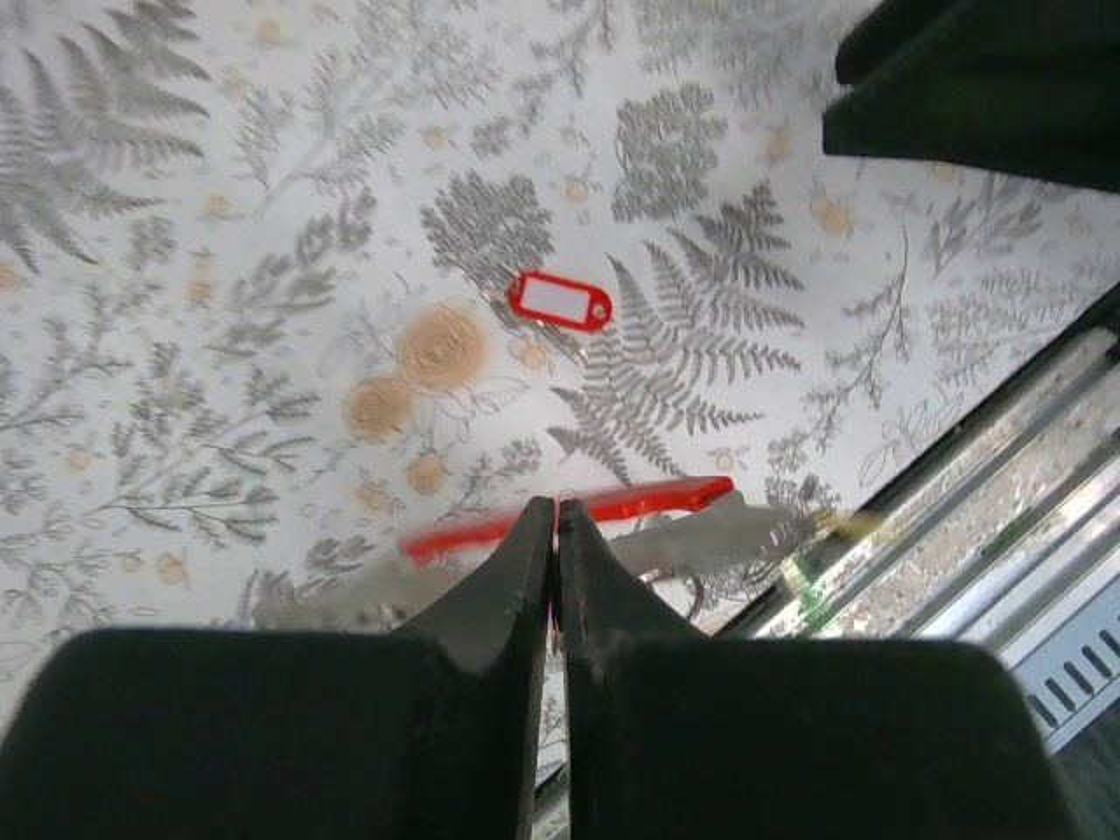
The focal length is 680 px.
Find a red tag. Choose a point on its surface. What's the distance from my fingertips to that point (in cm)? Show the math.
Where the fingertips would meet: at (546, 514), depth ≈ 14.9 cm
Red tag: at (562, 301), depth ≈ 31.4 cm
Ahead = object depth - fingertip depth = 31.4 - 14.9 = 16.5 cm
Right of the fingertips ≈ 0.3 cm
Down from the fingertips ≈ -7.7 cm
Straight-line distance = √(ahead² + right² + down²) = √(16.5² + 0.3² + (-7.7)²) = 18.2 cm
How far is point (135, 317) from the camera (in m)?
0.317
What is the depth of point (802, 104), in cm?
32.1
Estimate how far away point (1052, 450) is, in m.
0.312
